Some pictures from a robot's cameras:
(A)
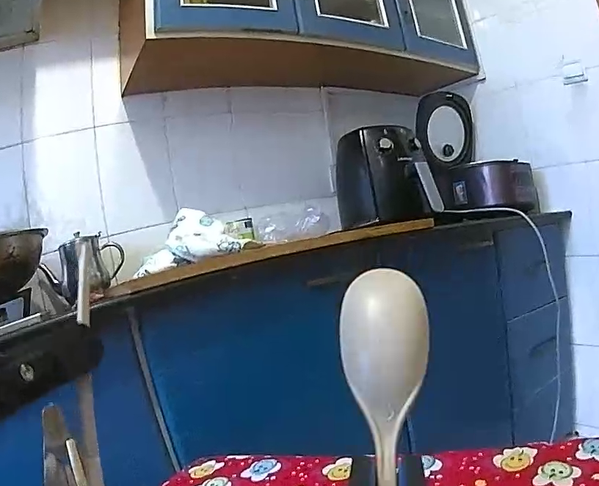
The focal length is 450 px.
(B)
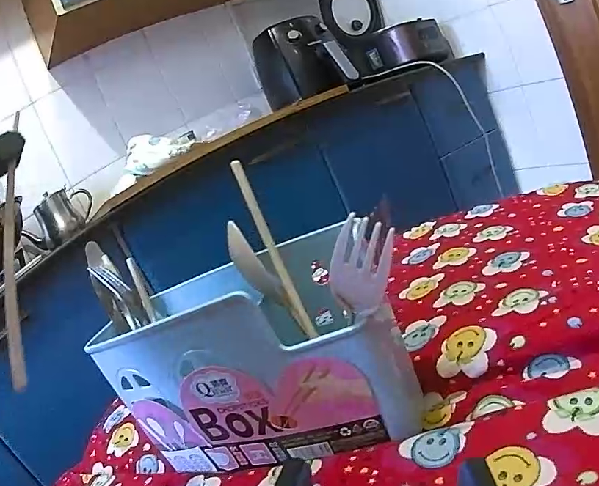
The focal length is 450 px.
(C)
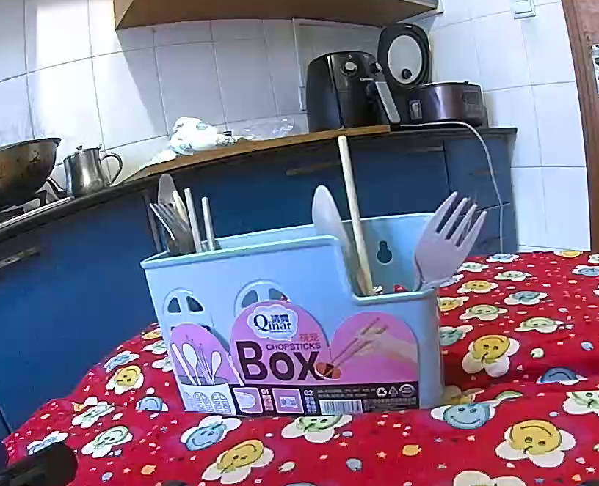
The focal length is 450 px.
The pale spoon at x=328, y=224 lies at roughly 278 mm from the camera.
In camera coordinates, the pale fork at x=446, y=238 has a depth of 217 mm.
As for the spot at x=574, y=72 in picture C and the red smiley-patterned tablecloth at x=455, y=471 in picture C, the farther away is the spot at x=574, y=72 in picture C.
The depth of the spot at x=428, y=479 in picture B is 177 mm.
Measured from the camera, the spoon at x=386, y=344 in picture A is 126 mm away.
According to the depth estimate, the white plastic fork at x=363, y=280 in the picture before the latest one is 188 mm from the camera.
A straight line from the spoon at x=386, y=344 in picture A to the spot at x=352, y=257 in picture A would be 687 mm long.
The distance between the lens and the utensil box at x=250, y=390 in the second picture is 228 mm.
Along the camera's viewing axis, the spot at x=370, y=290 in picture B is 190 mm out.
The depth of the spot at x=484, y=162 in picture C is 1357 mm.
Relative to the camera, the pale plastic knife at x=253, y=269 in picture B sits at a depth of 247 mm.
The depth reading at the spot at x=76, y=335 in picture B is 693 mm.
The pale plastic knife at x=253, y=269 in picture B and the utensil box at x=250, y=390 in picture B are 65 mm apart.
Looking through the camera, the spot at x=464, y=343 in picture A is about 956 mm away.
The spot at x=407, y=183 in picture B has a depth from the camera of 1149 mm.
